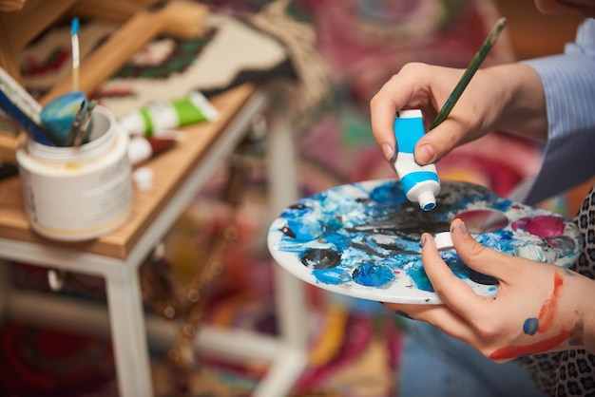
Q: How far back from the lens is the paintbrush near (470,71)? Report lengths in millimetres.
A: About 942 millimetres
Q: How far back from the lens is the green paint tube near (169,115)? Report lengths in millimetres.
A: About 1289 millimetres
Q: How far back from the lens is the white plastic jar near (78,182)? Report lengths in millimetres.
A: About 1086 millimetres
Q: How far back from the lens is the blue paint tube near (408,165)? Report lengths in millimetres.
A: About 984 millimetres
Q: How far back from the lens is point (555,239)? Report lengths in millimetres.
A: About 1014 millimetres
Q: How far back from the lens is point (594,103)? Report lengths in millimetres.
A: About 1129 millimetres
